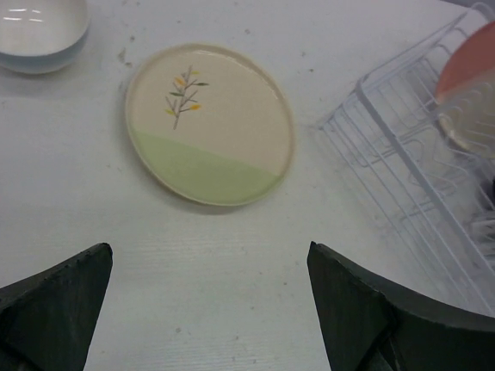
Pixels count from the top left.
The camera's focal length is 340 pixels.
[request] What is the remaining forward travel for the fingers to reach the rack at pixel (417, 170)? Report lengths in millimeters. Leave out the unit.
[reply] 182
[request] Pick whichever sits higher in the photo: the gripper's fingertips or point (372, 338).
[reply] The gripper's fingertips.
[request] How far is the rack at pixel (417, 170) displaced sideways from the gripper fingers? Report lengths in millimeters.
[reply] right: 212
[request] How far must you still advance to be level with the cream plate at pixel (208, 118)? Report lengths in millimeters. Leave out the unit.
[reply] 270
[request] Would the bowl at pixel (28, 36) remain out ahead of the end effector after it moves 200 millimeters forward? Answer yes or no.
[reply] Yes.
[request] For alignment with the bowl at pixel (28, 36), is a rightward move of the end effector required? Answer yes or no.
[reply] No.
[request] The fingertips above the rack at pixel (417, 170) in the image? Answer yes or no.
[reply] No.
